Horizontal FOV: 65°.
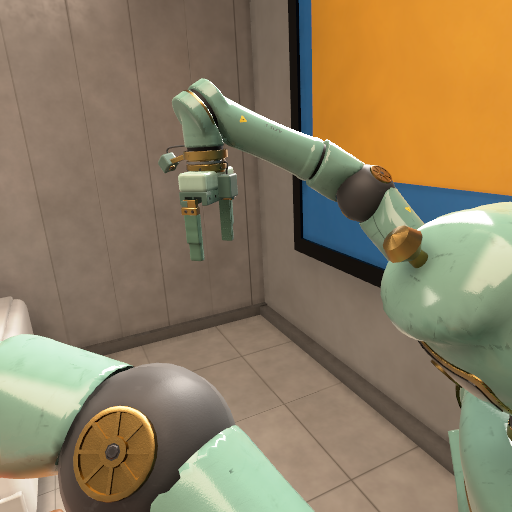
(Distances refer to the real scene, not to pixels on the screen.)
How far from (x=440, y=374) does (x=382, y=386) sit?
383mm

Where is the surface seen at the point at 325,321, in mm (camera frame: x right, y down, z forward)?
(384, 362, 2217)

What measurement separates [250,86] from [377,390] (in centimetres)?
187.9

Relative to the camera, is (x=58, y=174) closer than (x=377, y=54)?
No

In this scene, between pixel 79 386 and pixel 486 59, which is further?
pixel 486 59

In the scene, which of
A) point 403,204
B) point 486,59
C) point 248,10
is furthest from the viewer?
point 248,10

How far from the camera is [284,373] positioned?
7.113ft

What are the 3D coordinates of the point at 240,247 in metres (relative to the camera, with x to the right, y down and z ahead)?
(-0.105, -0.058, 2.721)

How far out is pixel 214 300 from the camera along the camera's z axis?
2.73 metres

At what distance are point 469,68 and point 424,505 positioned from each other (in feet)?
4.63

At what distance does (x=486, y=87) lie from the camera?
43.63 inches

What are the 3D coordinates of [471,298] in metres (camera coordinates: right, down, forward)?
(0.108, 0.021, 0.201)

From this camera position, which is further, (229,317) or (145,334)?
(229,317)

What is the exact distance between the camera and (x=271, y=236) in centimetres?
263.2

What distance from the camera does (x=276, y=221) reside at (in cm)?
253.2

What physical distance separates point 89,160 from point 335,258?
55.84 inches

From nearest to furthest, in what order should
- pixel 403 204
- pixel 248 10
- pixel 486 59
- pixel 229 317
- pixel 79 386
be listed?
pixel 79 386, pixel 403 204, pixel 486 59, pixel 248 10, pixel 229 317

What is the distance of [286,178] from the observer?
2325 mm

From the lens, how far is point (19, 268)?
2166 millimetres

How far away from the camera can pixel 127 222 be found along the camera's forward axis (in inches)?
92.69

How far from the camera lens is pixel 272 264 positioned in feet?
8.83

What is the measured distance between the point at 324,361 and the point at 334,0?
1696 mm

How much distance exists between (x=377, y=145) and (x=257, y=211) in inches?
50.28
